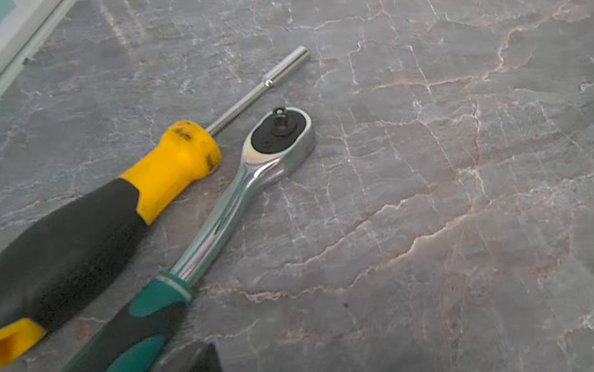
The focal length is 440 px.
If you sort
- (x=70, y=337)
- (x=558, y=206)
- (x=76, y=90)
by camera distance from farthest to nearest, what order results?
(x=76, y=90), (x=70, y=337), (x=558, y=206)

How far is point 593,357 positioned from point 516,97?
0.131m

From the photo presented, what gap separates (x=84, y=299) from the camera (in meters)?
0.203

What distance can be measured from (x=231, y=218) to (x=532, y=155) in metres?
0.146

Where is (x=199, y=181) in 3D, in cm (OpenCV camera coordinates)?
(-4.3, -0.4, 23.9)

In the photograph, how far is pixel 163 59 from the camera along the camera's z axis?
302mm

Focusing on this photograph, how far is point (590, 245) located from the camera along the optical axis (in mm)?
172

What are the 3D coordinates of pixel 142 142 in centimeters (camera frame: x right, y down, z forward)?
(-7.5, -2.3, 26.5)

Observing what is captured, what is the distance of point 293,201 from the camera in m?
0.223

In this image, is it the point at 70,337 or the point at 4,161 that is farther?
the point at 4,161

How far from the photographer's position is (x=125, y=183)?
216mm

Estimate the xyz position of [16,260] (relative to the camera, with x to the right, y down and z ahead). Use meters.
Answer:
(-0.092, 0.022, 0.198)

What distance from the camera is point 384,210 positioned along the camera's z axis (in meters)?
0.208

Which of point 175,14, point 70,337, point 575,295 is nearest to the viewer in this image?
point 575,295

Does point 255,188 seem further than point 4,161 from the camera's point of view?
No

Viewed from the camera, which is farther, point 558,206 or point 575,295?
point 558,206

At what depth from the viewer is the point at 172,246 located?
0.728 ft

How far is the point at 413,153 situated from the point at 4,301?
16.2 centimetres

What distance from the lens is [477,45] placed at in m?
0.255

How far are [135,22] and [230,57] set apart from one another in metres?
0.080

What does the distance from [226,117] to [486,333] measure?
0.544 feet

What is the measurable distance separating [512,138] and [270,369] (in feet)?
0.483

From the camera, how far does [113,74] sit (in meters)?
0.303
